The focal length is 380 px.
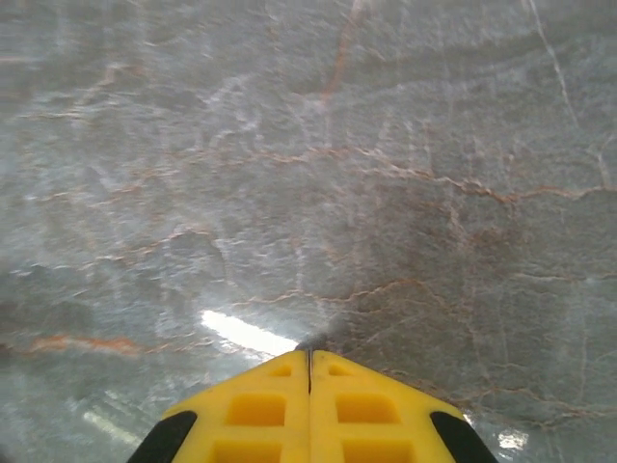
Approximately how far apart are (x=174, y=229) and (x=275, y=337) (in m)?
0.048

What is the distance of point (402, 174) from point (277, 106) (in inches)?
1.60

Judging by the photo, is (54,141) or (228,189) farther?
(54,141)

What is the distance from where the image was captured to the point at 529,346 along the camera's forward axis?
0.092 meters

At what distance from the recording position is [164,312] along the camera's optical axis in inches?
5.02

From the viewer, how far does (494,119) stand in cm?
9.0

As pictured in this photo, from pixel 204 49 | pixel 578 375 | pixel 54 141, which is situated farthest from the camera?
pixel 54 141

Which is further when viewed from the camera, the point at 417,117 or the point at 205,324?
the point at 205,324

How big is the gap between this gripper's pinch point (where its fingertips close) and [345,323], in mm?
18

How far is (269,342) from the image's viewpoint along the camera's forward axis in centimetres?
11.5

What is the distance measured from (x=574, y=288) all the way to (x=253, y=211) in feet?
0.280

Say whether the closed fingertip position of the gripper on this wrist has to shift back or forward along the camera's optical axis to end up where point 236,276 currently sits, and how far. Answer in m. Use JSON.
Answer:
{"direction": "forward", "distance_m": 0.024}

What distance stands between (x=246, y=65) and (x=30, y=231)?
109mm

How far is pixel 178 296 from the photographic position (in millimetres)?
125

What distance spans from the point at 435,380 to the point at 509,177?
55mm

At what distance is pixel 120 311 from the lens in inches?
5.27

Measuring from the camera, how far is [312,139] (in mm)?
105

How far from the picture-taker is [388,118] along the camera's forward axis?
0.322 feet

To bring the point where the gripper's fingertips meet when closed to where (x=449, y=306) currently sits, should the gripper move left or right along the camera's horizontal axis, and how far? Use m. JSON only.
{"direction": "right", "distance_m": 0.035}

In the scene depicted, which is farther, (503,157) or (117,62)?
(117,62)

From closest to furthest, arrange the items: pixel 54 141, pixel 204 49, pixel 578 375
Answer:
1. pixel 578 375
2. pixel 204 49
3. pixel 54 141

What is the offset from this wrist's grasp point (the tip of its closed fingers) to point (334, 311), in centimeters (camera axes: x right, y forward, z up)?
(0.6, 1.4, 1.2)

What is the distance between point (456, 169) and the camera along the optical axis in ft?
0.308

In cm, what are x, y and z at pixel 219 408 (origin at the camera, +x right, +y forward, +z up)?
(-1.6, 6.5, -3.1)

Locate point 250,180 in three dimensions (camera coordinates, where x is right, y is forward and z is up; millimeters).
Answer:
(-19, 113, 14)

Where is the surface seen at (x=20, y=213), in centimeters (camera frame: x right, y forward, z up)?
(-11.5, 14.7, 0.6)
